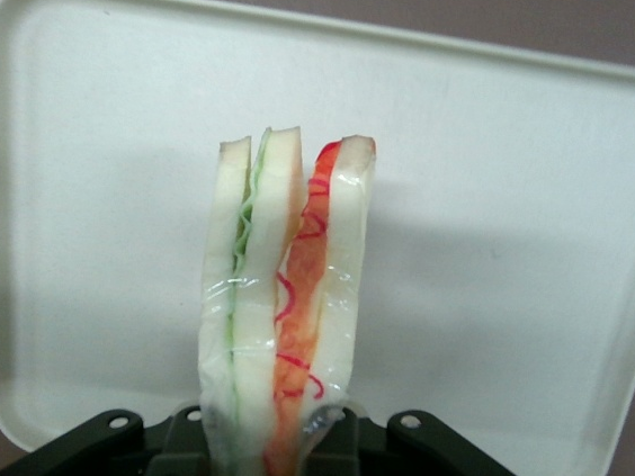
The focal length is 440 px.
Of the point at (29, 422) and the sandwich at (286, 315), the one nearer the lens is the sandwich at (286, 315).
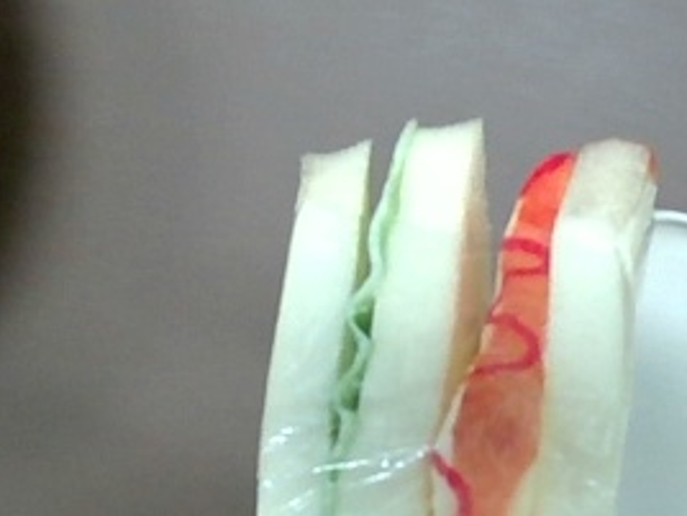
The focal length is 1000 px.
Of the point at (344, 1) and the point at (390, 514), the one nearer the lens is the point at (390, 514).
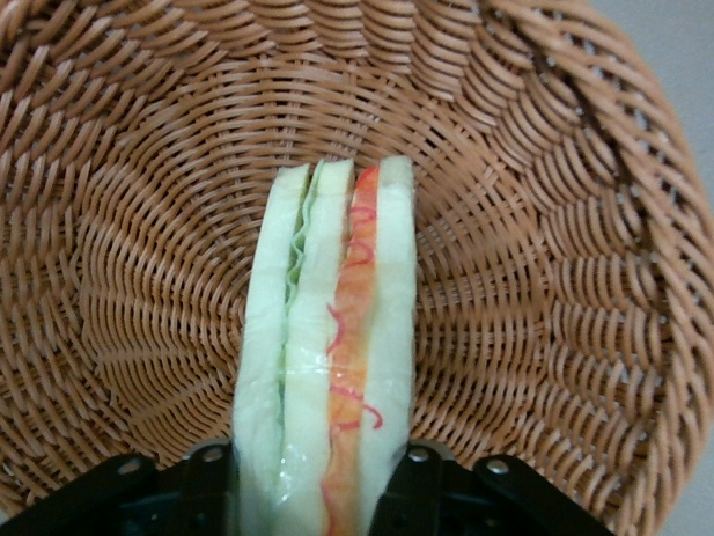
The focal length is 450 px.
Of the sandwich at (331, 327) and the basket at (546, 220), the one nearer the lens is the sandwich.
